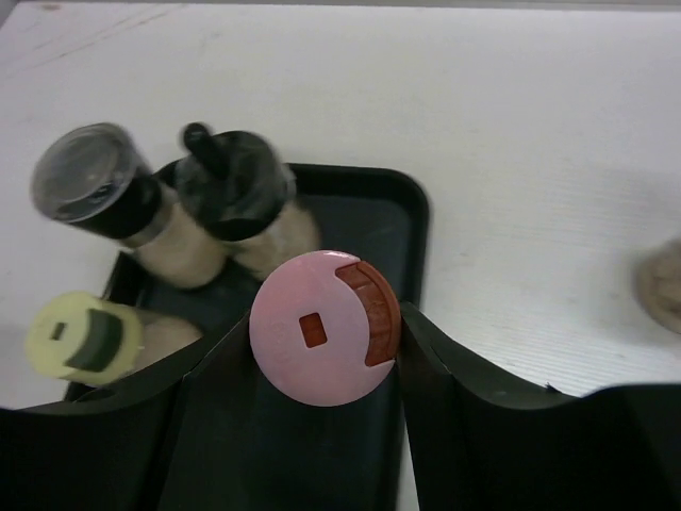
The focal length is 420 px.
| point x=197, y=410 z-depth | 8.2 centimeters |
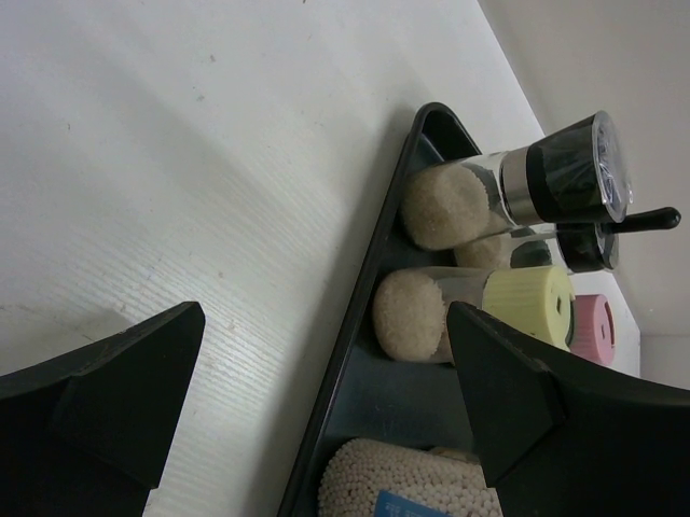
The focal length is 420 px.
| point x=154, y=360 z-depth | 11.5 centimeters |
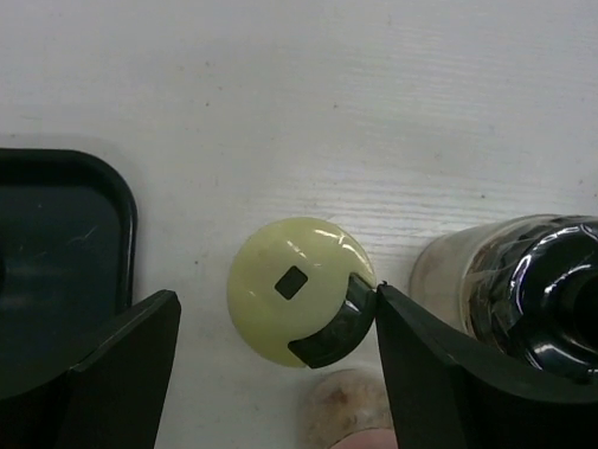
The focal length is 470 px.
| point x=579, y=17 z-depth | 26.5 centimeters |
